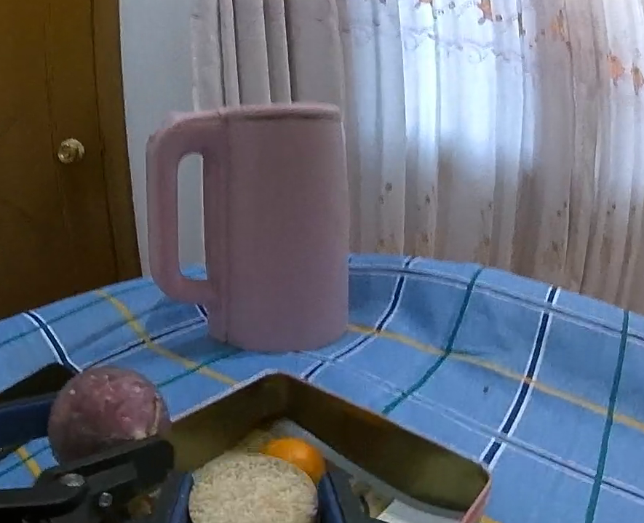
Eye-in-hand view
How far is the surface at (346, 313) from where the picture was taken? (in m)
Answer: about 0.432 m
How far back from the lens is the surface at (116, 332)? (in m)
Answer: about 0.386 m
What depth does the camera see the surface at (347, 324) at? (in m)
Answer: about 0.433 m
